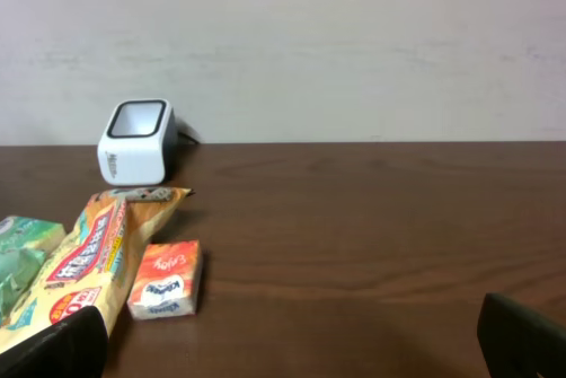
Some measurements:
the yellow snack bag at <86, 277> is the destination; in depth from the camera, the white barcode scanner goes closer
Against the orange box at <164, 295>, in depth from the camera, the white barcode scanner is farther.
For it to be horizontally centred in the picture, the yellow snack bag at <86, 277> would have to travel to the right.
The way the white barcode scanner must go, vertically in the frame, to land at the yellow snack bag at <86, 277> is down.
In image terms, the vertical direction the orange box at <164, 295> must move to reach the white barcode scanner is up.
